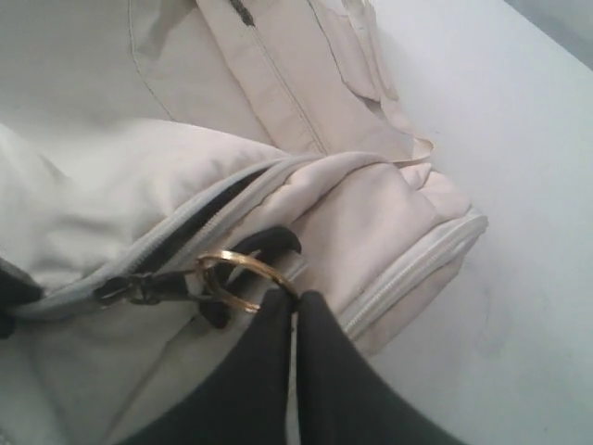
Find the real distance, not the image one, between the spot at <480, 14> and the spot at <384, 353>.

0.412 m.

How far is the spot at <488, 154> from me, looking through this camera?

0.464 m.

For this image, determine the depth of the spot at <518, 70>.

0.523 m.

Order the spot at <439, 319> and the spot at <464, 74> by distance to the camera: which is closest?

The spot at <439, 319>.

